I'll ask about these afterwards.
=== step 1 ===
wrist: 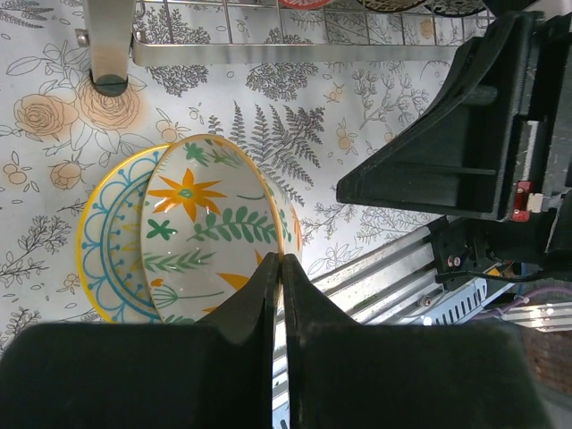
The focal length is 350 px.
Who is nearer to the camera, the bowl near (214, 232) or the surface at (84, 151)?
the bowl near (214, 232)

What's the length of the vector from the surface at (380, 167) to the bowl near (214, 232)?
3.8 inches

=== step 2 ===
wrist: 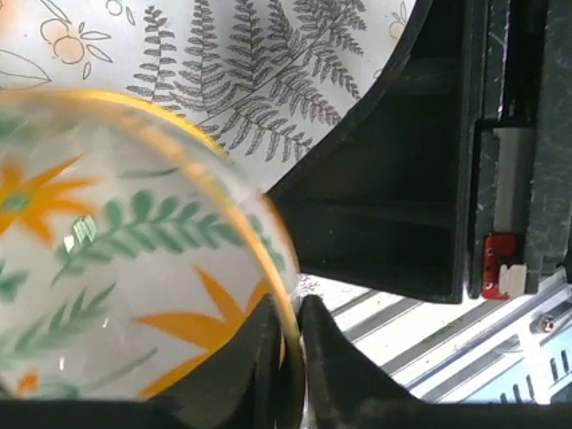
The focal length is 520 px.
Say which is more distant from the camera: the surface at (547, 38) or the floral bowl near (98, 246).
the floral bowl near (98, 246)

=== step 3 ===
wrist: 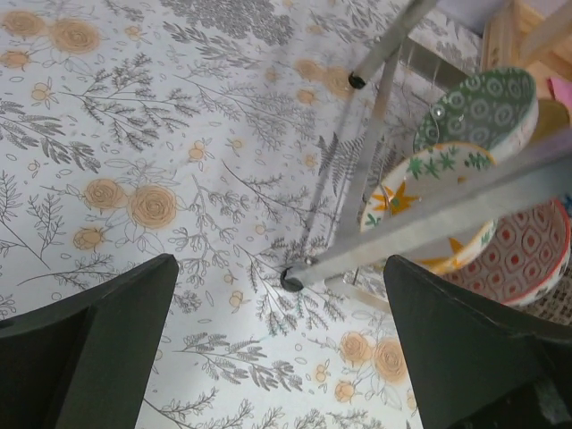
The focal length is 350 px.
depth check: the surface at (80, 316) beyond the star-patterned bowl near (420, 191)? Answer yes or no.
no

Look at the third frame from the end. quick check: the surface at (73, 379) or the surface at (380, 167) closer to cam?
the surface at (73, 379)

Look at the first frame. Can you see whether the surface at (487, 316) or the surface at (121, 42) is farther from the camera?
the surface at (487, 316)

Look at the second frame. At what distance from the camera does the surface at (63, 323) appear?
6.2 inches

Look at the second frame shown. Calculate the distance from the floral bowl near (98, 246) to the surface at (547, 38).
5.1 inches

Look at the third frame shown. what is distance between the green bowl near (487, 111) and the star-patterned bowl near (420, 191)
5.0 inches

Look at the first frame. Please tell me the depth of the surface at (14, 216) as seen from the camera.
8.4 inches

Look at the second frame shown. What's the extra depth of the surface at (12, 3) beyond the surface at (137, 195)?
1.7 inches

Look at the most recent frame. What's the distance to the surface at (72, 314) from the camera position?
3.3 inches

